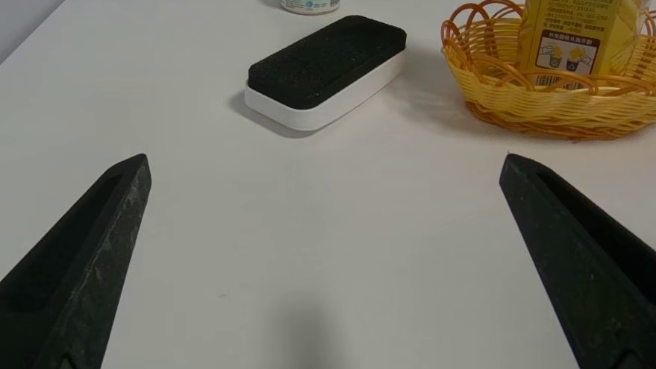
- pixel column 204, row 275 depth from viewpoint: 23 centimeters
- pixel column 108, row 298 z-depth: 9 centimeters
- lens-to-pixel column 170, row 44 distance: 41 centimeters
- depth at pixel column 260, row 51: 40 centimeters
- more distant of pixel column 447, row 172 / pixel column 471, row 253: pixel column 447, row 172
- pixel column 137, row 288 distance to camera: 22 centimeters
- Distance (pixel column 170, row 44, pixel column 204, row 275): 26 centimeters
